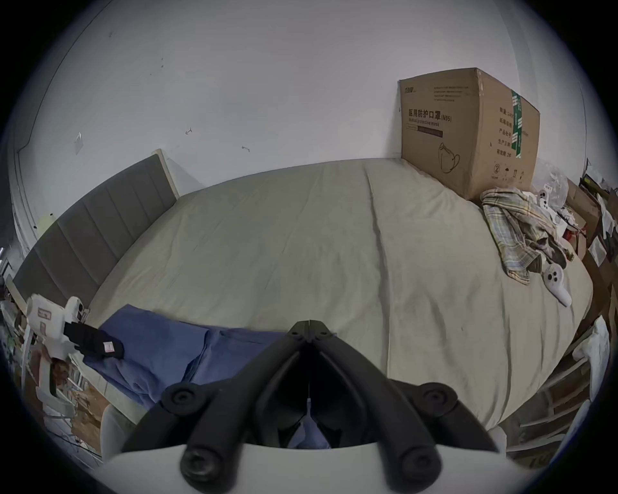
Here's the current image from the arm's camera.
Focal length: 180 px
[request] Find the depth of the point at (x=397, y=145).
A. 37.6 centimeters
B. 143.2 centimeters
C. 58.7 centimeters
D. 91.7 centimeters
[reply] D
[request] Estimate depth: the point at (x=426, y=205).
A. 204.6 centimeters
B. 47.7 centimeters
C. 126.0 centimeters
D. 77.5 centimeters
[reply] B
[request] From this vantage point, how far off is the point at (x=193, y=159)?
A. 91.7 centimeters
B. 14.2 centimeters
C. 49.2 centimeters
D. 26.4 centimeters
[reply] A
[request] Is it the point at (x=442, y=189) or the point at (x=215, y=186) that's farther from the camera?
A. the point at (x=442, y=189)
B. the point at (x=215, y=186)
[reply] B
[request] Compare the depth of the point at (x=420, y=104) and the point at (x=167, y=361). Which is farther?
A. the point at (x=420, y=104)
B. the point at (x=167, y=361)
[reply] A
